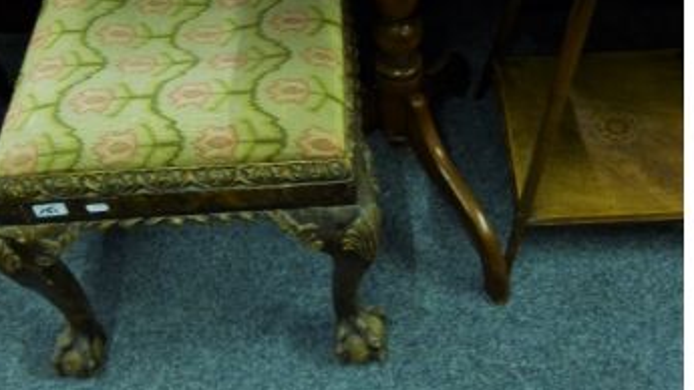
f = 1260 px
What distance is the ball and claw foot at <361, 336> from the camera at, in m? Return JSON.
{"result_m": 1.65}
What distance is the lower shelf of side table from the camera at, in m? Return JSON.
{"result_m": 1.81}
What distance is the table leg foot at <459, 198> from the camera at, in m? Return JSON.
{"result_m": 1.70}
What distance is the carved stool frame from the camera at, in m? Return JSON.
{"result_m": 1.46}
Do you know how wide the ball and claw foot at <361, 336> is, in m? Return JSON.
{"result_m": 0.07}
